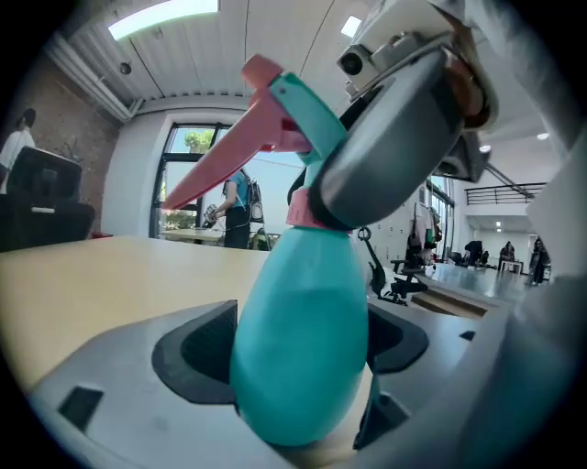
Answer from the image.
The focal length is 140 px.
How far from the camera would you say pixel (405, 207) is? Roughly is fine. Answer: Around 212 centimeters.
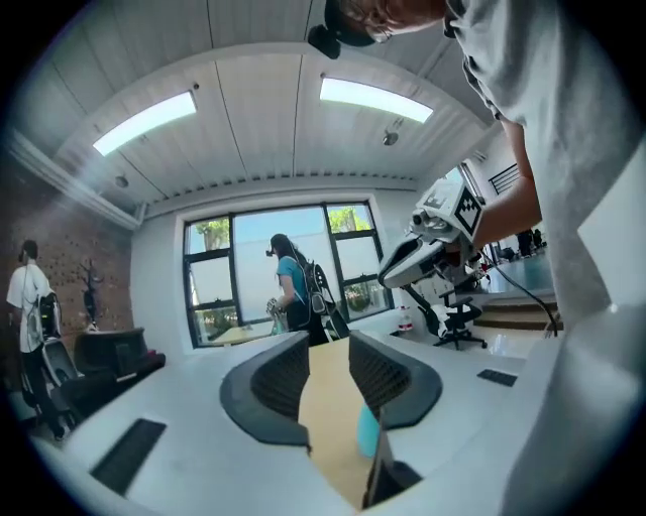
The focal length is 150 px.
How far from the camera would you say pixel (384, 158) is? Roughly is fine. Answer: Around 228 centimeters.
